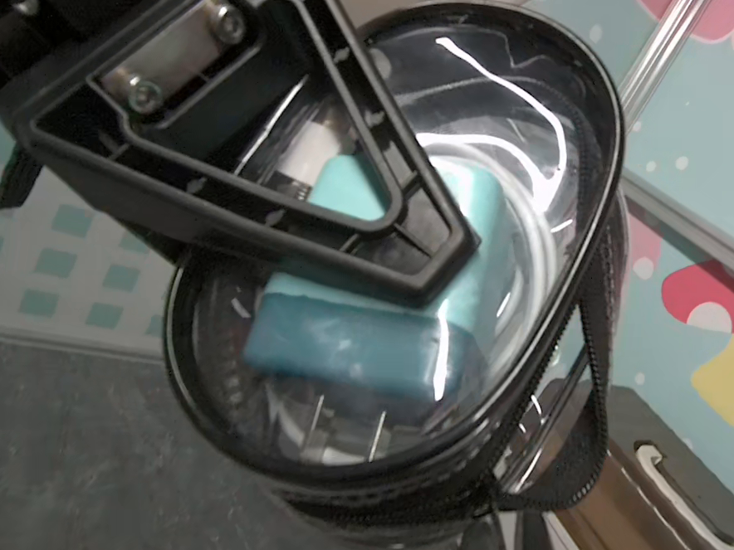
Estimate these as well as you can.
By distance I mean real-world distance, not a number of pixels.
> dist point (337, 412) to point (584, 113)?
6.7 cm
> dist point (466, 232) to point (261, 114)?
5.8 cm
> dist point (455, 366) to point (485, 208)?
2.7 cm
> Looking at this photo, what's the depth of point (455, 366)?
9.2 cm
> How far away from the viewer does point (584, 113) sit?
9.8 cm
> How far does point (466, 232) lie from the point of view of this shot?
9.4 cm
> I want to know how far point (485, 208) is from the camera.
9.9 cm
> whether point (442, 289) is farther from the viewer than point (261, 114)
no
